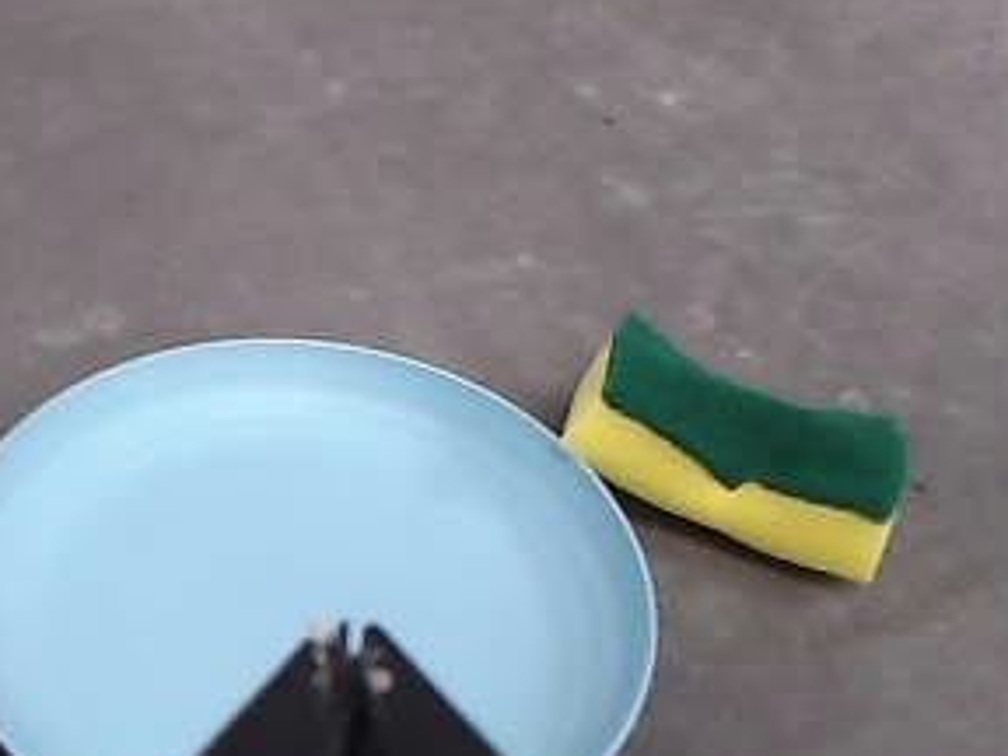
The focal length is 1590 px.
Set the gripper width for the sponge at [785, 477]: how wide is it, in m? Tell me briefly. A gripper closing on the sponge at [785, 477] needs an opening of about 0.044m.
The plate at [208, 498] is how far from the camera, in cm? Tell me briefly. Relative to the camera, the plate at [208, 498] sits at a depth of 49.2cm.
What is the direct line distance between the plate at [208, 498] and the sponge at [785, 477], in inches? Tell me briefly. The sponge at [785, 477] lies at a distance from the plate at [208, 498] of about 6.9in.
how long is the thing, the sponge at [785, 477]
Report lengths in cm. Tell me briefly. The length of the sponge at [785, 477] is about 10.0cm.
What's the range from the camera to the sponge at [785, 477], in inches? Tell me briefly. The distance from the camera to the sponge at [785, 477] is 18.9in.
